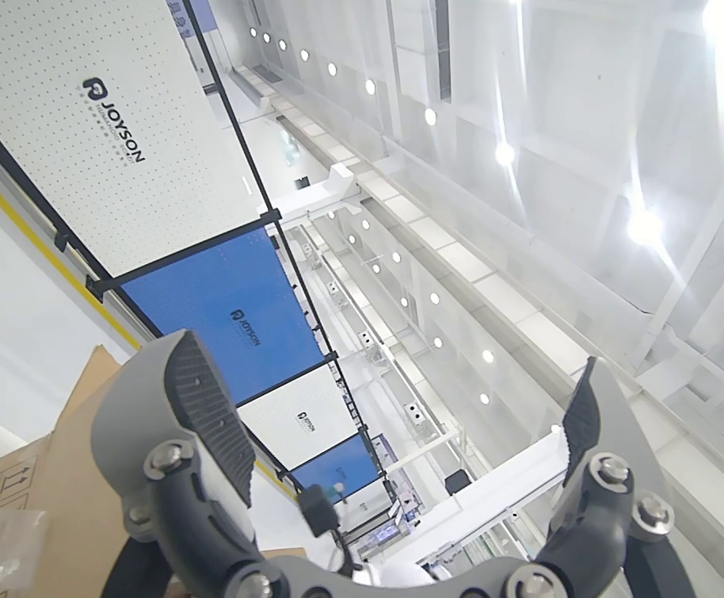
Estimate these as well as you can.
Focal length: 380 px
- Which is nearer to the camera, would you say: pixel (562, 192) or pixel (645, 35)? Tell me briefly.
- That would be pixel (645, 35).
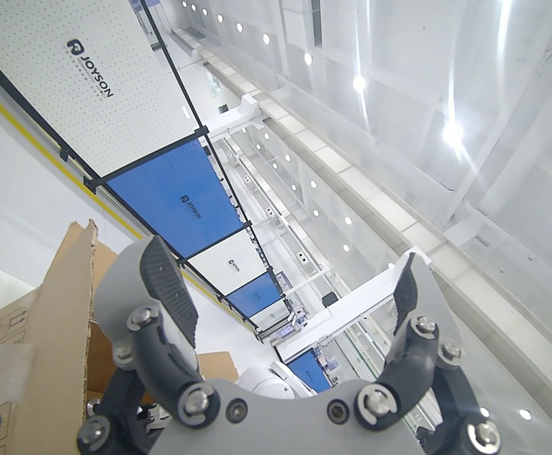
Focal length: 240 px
- Which is nearer to the camera, would you say: pixel (384, 107) or pixel (481, 31)? Tell me briefly.
- That would be pixel (481, 31).
